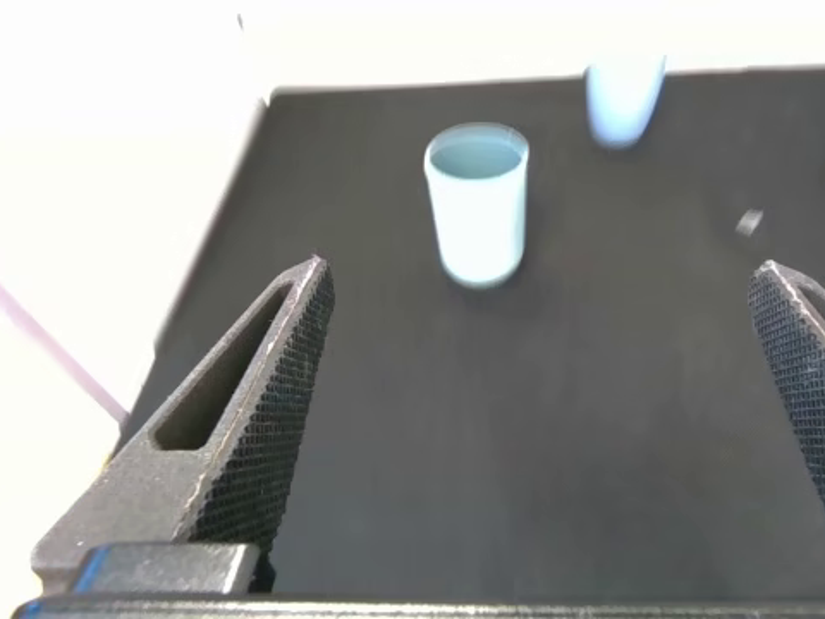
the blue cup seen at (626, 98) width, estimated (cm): 7
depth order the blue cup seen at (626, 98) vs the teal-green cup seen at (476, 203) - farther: blue cup
